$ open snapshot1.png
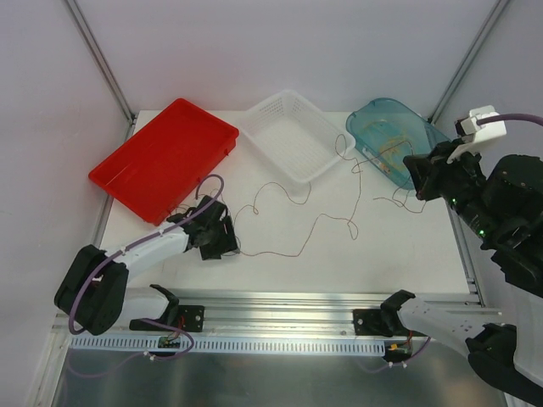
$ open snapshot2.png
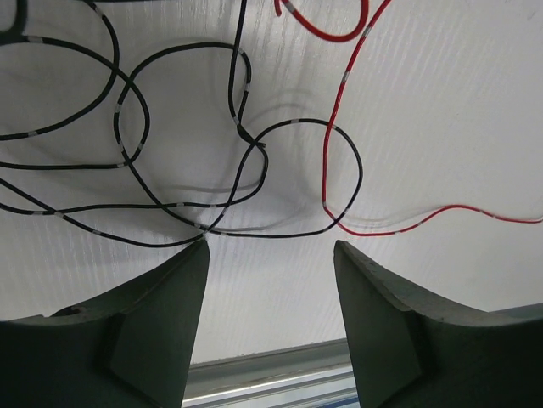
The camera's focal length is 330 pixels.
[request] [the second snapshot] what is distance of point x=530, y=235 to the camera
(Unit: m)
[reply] The camera is separated from point x=530, y=235 by 0.237 m.
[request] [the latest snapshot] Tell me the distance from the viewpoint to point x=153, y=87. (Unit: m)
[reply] Point x=153, y=87 appears at a camera distance of 0.107 m.
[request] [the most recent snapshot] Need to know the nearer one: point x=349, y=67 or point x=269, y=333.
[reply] Looking at point x=349, y=67 and point x=269, y=333, what sits nearer the lens is point x=349, y=67.
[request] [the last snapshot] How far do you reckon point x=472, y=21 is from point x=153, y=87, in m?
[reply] Measured in 3D, the distance from point x=472, y=21 to point x=153, y=87 is 0.122 m.
